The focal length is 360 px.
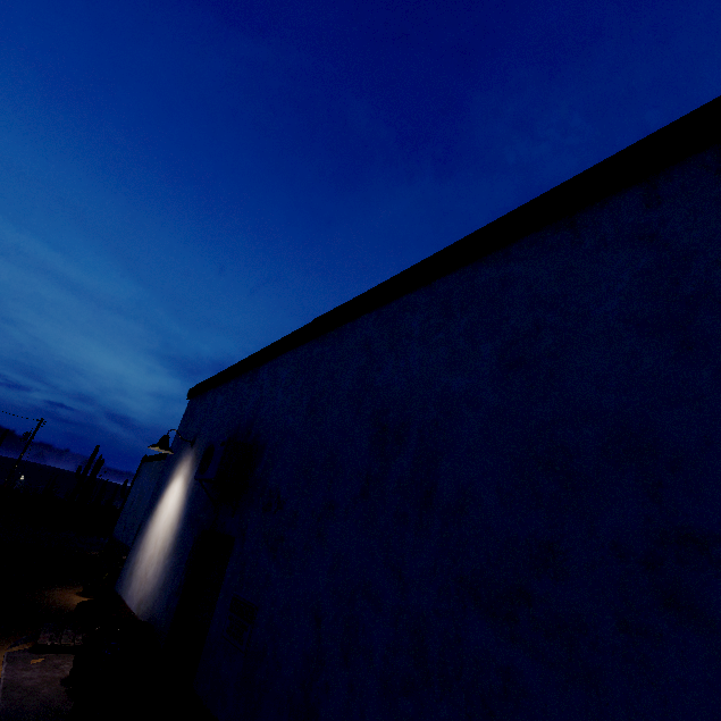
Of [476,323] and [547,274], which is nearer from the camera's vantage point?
[547,274]

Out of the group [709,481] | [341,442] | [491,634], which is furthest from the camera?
[341,442]

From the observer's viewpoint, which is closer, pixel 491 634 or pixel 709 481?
pixel 709 481

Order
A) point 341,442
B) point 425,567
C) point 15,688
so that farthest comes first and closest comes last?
point 15,688, point 341,442, point 425,567

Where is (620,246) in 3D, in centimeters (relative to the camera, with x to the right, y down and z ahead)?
(163, -71, 229)

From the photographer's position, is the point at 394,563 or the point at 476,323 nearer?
the point at 394,563

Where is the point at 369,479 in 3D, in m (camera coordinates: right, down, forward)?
(0.07, 1.02, 3.09)

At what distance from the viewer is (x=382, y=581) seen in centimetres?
257

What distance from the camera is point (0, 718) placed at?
13.2 feet

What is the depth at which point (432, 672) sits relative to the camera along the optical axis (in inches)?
81.2

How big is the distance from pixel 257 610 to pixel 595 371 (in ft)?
11.8

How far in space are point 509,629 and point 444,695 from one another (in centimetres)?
54

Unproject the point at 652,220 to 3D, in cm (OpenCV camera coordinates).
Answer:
(177, -84, 221)

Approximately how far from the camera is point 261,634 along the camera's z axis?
3.30 meters

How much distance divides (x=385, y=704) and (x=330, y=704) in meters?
0.52

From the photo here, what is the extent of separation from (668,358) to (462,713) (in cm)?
211

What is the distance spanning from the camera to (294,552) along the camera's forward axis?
3.43m

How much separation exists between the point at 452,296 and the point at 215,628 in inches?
167

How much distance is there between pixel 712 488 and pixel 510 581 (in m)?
1.03

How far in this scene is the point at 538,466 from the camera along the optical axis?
2.10m

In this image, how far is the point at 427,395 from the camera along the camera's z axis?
2995 millimetres

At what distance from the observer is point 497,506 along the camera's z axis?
2179 millimetres

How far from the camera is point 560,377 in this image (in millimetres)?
2226
